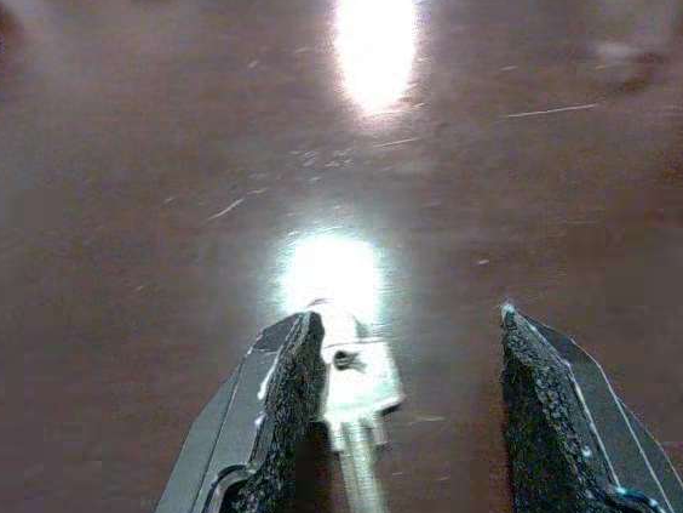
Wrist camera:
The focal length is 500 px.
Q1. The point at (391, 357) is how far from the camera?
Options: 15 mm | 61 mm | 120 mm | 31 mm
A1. 120 mm

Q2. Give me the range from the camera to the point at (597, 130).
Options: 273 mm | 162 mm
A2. 162 mm

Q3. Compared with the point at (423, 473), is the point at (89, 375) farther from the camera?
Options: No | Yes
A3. Yes

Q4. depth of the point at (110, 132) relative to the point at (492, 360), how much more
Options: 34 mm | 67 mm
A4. 67 mm

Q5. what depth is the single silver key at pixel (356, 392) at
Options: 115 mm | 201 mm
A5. 115 mm

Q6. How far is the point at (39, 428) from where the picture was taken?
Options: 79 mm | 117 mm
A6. 117 mm

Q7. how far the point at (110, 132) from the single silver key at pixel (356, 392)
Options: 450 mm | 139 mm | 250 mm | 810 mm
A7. 139 mm

